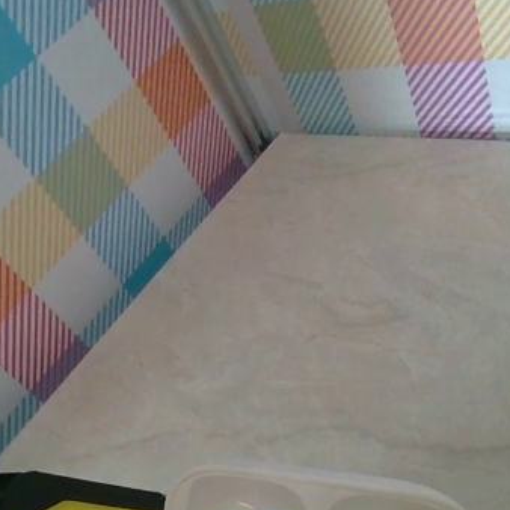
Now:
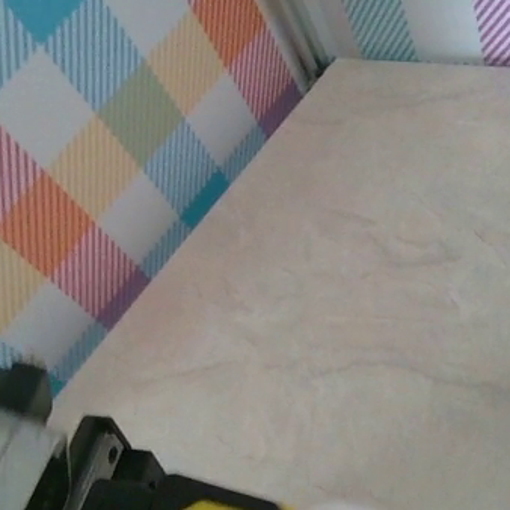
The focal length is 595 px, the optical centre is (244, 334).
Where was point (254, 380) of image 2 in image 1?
[196, 451]
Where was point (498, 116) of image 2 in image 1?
[437, 183]
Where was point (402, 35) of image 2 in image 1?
[341, 111]
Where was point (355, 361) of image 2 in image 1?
[303, 426]
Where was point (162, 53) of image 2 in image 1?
[105, 122]
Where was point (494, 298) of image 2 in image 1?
[443, 356]
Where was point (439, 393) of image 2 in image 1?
[393, 457]
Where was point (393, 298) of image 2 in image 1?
[340, 359]
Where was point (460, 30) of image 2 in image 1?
[397, 106]
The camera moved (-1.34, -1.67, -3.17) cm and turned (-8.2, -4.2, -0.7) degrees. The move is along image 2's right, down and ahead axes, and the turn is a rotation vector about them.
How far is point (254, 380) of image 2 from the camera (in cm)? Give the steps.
Match in image 1: (196, 451)
Lens distortion: small
Corrected for the turn = (196, 451) rotated by (8.2, 4.2, 0.7) degrees = (239, 364)
Disparity in y = 364 - 380 = -16 px
Pixels from centre = 364 - 334 = 30 px
Depth = (focal length × move down - pixels from centre × move ahead) / disparity = (595 × (-1.67) - 30 × (-3.17)) / (-16) = (-993.65 - (-95.1)) / (-16) = -898.55 / (-16) = 56.2 cm
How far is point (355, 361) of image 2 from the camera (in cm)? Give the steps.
Match in image 1: (303, 426)
Lens distortion: small
Corrected for the turn = (303, 426) rotated by (8.2, 4.2, 0.7) degrees = (346, 342)
Disparity in y = 342 - 361 = -19 px
Pixels from centre = 342 - 334 = 8 px
Depth = (focal length × move down - pixels from centre × move ahead) / disparity = (595 × (-1.67) - 8 × (-3.17)) / (-19) = (-993.65 - (-25.36)) / (-19) = -968.29 / (-19) = 51.0 cm
